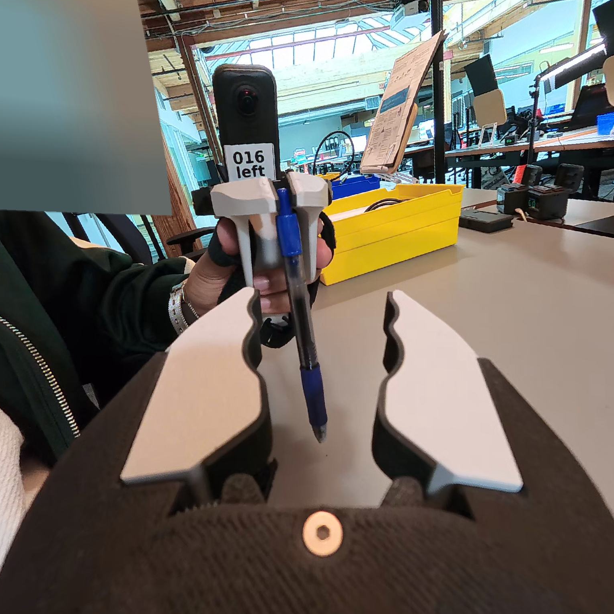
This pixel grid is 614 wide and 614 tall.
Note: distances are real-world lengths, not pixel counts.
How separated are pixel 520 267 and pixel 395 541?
1.642 feet

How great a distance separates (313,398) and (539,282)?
0.38 m

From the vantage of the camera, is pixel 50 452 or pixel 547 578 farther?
pixel 50 452

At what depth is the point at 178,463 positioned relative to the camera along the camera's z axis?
0.07 metres

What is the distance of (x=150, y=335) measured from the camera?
36.2 cm

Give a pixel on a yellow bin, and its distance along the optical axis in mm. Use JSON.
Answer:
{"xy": [393, 224], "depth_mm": 523}

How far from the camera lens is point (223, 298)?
0.739 feet

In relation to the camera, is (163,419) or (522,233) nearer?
(163,419)

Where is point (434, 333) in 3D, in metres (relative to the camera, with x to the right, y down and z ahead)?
(0.040, 0.008, 0.100)

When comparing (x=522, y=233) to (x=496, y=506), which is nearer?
(x=496, y=506)

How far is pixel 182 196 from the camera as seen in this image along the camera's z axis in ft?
6.14

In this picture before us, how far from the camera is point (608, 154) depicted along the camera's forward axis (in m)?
1.69

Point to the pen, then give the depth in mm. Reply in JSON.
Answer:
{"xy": [302, 325], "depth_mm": 158}

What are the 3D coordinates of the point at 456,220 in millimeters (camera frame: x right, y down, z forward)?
(265, -153, 562)

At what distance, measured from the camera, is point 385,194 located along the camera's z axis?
0.71m

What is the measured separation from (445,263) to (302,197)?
442mm

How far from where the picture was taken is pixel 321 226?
20.8 centimetres

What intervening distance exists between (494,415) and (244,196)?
5.05 inches

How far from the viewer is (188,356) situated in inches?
3.65
